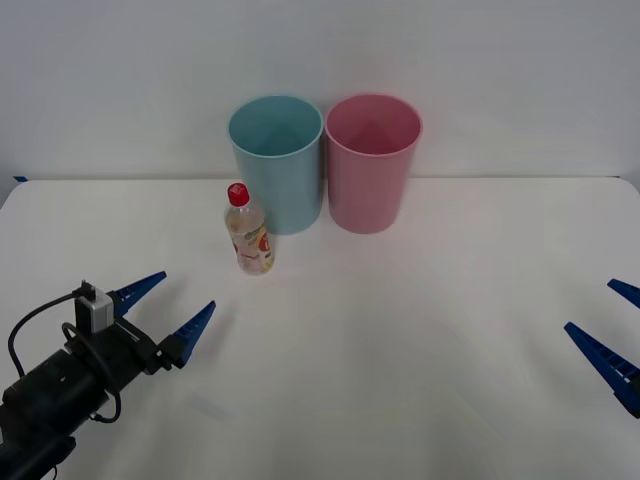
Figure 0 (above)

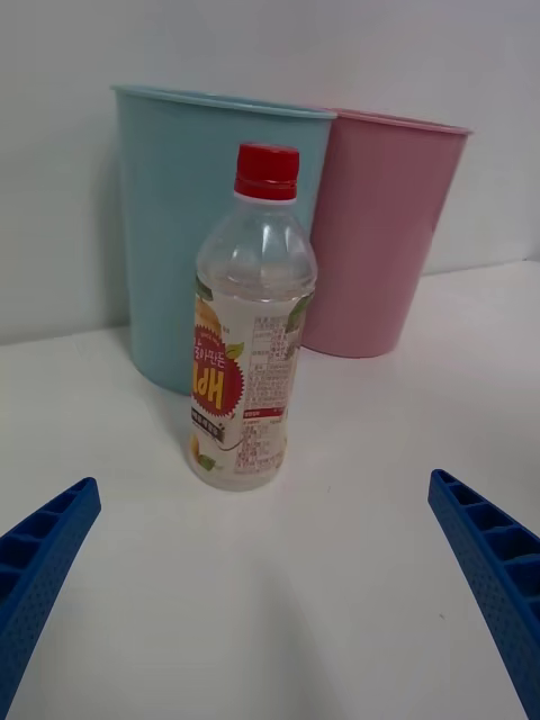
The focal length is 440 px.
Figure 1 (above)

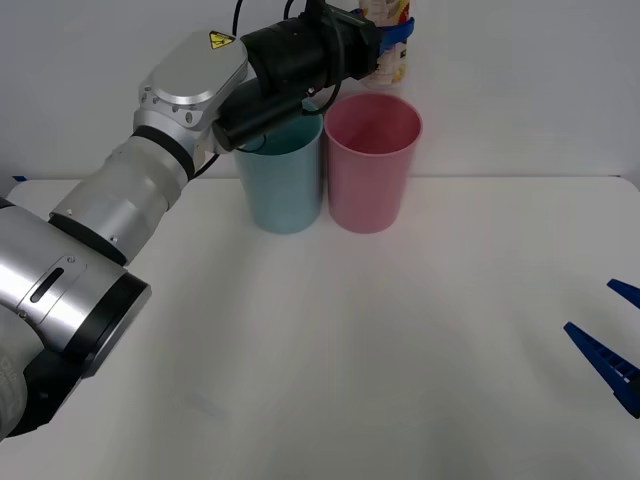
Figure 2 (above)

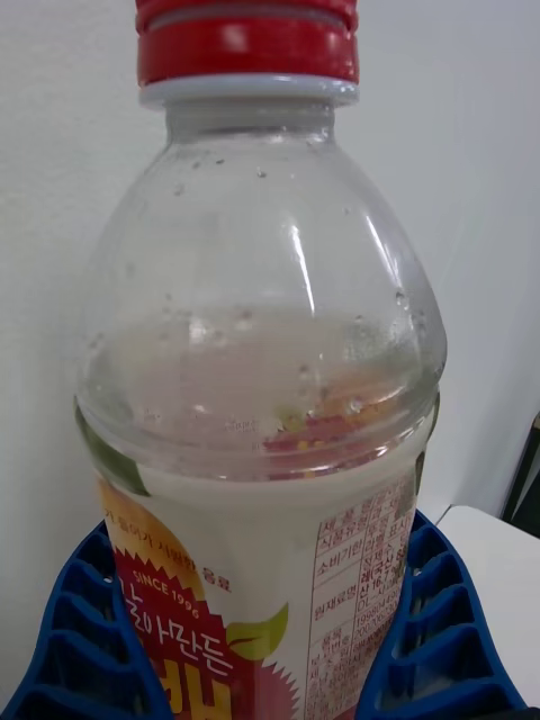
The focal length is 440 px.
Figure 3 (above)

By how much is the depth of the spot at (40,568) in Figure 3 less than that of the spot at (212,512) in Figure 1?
12.0 cm.
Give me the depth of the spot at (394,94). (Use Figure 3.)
Around 23.2 cm.
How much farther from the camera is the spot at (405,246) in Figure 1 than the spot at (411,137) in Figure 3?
15.7 cm.
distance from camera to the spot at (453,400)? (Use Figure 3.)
Around 51.5 cm.
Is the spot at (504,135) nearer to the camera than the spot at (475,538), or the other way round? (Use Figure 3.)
The spot at (504,135).
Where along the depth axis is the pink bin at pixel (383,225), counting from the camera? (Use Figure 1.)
Around 39.7 cm.
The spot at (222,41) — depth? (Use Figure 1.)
Around 38.7 cm.
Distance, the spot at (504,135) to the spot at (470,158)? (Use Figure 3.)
Around 7.1 cm.
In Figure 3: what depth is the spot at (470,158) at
Around 33.5 cm.
